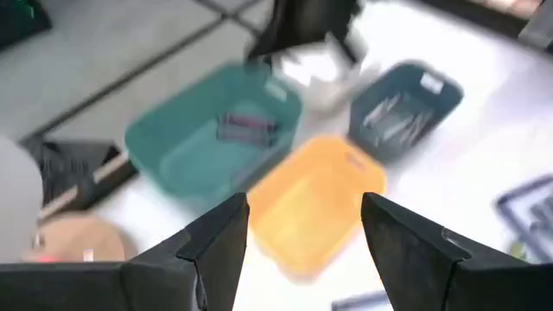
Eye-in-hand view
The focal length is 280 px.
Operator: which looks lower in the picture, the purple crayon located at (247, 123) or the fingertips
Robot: the fingertips
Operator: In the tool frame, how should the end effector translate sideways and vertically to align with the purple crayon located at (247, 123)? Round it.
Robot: left: 6 cm and down: 4 cm
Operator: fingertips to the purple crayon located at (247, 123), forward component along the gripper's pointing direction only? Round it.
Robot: 33 cm
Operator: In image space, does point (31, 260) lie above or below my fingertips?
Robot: below
